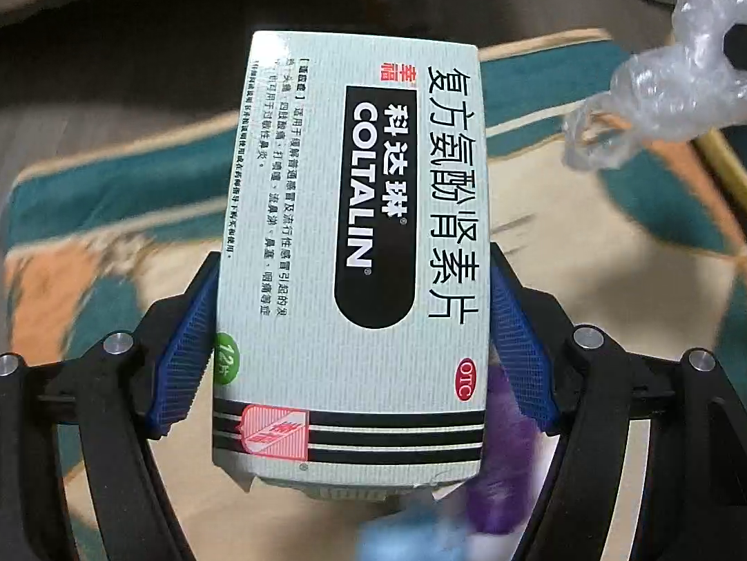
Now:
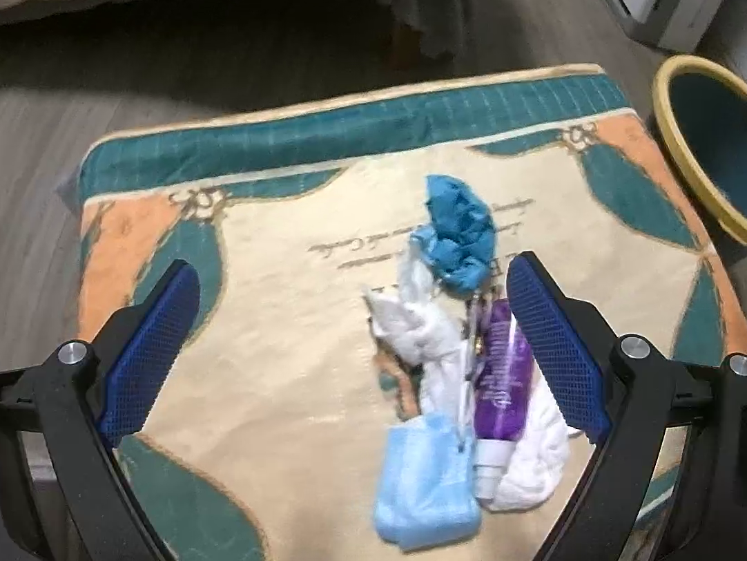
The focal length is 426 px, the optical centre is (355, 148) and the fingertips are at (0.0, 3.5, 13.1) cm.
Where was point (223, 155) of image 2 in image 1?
[141, 190]
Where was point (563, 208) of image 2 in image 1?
[574, 220]
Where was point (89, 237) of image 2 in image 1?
[11, 298]
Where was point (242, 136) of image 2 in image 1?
[162, 164]
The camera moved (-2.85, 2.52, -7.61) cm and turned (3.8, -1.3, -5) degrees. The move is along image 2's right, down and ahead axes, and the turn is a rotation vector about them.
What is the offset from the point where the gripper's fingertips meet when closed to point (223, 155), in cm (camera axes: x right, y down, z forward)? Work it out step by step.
In image 1: (141, 190)
Lens distortion: too large to triangulate
Depth by eye ≈ 31.6 cm
Right of the camera ≈ -10.1 cm
Down from the camera ≈ 0.6 cm
From the fingertips = (right, down, depth) - fingertips = (-10.1, 0.6, 31.6) - (0.0, 3.5, 13.1) = (-10.1, -2.9, 18.5) cm
Would the fingertips close on that exact spot? no
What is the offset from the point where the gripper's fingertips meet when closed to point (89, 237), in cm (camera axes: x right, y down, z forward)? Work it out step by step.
In image 1: (11, 298)
Lens distortion: too large to triangulate
Depth by eye ≈ 27.4 cm
Right of the camera ≈ -20.3 cm
Down from the camera ≈ 6.8 cm
From the fingertips = (right, down, depth) - fingertips = (-20.3, 6.8, 27.4) - (0.0, 3.5, 13.1) = (-20.3, 3.3, 14.3) cm
Would the fingertips close on that exact spot? no
